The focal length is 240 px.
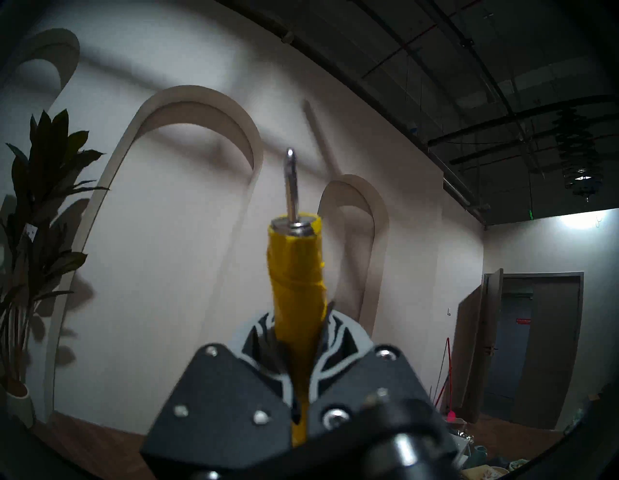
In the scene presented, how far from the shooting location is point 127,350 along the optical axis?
46.57 inches

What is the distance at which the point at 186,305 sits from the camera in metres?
1.385

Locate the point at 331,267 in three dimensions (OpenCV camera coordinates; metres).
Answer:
(0.230, 0.249, 1.992)

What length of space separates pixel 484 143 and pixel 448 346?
314.1cm

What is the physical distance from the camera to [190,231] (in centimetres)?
144.2

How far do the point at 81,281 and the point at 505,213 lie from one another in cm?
688.5

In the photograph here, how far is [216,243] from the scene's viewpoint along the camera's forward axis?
1.516 meters

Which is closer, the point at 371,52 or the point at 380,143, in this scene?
the point at 380,143

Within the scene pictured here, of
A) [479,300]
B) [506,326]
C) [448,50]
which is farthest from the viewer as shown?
[506,326]

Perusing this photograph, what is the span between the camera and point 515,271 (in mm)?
3198

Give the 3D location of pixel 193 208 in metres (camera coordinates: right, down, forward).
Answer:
(-0.706, -0.190, 1.461)

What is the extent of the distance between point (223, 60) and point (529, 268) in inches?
180.67

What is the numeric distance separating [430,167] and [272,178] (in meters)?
2.057

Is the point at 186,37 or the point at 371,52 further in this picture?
the point at 371,52

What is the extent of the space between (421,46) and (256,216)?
3531mm

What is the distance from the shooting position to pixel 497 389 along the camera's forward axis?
3.858 metres

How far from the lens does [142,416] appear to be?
1155mm

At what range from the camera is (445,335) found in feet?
9.444

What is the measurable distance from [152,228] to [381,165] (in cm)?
193.5

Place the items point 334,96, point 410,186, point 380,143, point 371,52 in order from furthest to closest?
point 371,52 → point 410,186 → point 380,143 → point 334,96

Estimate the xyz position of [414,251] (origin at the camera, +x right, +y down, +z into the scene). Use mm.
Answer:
(1116, 140, 2313)

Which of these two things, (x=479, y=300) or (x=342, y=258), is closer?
(x=342, y=258)

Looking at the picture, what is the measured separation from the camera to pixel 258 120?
1.552 meters
